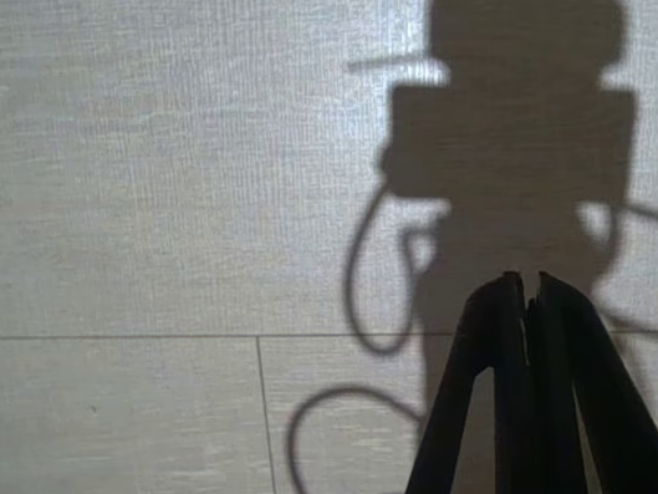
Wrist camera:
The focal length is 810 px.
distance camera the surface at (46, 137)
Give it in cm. 47.7
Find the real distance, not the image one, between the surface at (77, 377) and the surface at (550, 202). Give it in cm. 29.9
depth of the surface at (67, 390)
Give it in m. 0.514
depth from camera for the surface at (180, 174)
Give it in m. 0.468
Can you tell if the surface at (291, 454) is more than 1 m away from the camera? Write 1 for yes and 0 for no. 0
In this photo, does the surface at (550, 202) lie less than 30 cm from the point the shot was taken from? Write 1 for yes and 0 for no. 0
